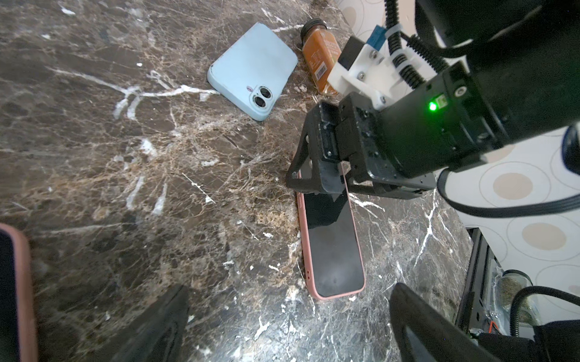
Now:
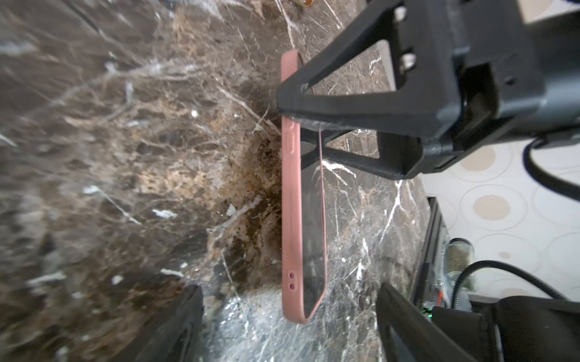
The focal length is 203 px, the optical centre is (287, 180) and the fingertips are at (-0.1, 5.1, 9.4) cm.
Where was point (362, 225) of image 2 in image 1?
[394, 250]
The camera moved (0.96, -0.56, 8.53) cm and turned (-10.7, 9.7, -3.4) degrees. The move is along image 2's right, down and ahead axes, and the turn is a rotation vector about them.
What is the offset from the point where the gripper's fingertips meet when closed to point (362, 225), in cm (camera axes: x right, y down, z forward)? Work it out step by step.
In image 1: (394, 250)
Lens distortion: small, but non-square pixels can throw off triangulation
Depth: about 23.0 cm
Right of the camera: about 8.5 cm
Down from the camera: about 4.7 cm
From the fingertips = (right, down, depth) - fingertips = (8.5, 4.7, 23.0) - (-0.1, 5.1, 9.4) = (8.6, -0.4, 13.6) cm
Between the fingers? no
